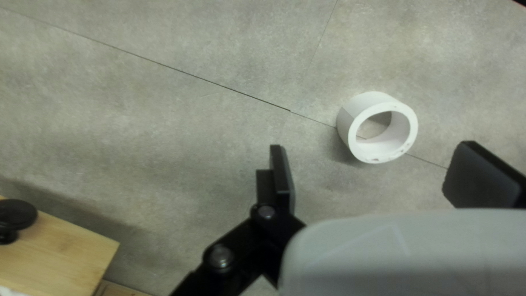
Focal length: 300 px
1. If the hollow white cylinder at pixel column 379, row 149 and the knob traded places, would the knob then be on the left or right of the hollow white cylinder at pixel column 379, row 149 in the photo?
Right.
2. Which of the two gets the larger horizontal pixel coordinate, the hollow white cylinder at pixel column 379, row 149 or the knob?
The hollow white cylinder.
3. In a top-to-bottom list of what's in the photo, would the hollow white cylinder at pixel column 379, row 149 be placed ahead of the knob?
Yes.
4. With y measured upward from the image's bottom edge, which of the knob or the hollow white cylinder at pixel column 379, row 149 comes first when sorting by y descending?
The hollow white cylinder.
